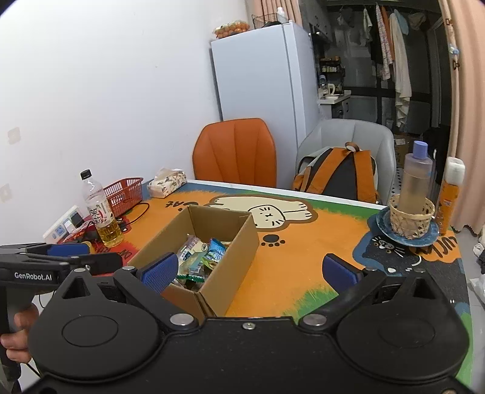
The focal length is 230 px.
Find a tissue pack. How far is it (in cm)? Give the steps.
Position in the image: (167, 182)
Endpoints: (158, 171), (173, 192)
Span in pixels = √((173 − 158)² + (192 − 171)²) = 26 px
Physical span ≈ 9.5 cm
Depth = focal length × physical span / span in pixels = 230 × 9.5 / 26 = 84.0 cm
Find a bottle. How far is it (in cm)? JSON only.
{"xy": [417, 184], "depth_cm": 35.6}
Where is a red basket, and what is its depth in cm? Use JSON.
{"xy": [124, 194], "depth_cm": 71.3}
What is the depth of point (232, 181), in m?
1.343
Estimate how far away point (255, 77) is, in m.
1.156
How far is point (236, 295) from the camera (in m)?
0.380
